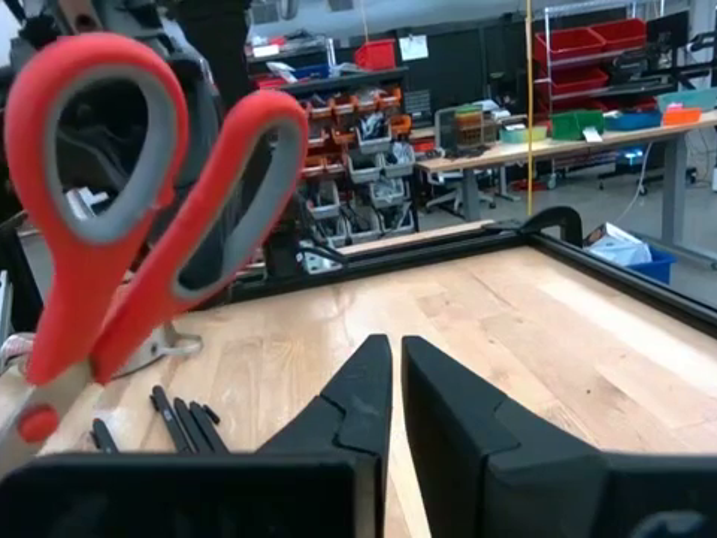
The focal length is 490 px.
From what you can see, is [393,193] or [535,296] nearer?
[535,296]

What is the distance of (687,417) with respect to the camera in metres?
0.33

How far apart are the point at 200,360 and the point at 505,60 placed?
4.37 metres

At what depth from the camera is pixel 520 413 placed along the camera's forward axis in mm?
69

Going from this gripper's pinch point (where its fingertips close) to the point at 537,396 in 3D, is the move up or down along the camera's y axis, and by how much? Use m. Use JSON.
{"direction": "down", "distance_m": 0.079}

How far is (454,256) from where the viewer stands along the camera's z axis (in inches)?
27.81

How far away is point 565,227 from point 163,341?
57.8 centimetres

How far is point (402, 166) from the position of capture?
2114 millimetres

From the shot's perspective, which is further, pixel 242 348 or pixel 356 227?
pixel 356 227

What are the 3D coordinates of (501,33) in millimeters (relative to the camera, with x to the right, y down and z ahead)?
(1215, -2007, 4143)

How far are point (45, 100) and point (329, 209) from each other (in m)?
2.13

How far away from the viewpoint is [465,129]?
2.52m

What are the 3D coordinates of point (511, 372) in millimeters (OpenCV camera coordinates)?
(128, 87, 409)

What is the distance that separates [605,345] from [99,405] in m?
0.47

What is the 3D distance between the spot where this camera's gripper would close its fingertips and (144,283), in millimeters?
71

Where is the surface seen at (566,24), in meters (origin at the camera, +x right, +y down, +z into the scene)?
(1.680, -1.971, 3.926)

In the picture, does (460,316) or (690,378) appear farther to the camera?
(460,316)

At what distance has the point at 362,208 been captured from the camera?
88.45 inches

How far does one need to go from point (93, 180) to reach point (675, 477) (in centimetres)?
18.0

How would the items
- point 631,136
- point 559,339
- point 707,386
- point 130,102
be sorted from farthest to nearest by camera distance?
point 631,136 > point 559,339 > point 707,386 > point 130,102

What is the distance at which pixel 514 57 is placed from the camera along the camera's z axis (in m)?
4.19

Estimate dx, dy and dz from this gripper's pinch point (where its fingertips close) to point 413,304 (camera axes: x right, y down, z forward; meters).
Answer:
(0.057, 0.023, 0.469)

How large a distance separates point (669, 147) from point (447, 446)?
3.00 metres

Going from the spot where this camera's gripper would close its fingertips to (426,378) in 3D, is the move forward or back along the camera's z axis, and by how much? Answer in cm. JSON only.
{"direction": "back", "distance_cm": 2.7}

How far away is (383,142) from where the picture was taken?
2.11m

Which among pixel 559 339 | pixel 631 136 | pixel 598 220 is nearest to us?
pixel 559 339

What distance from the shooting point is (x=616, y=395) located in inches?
14.19
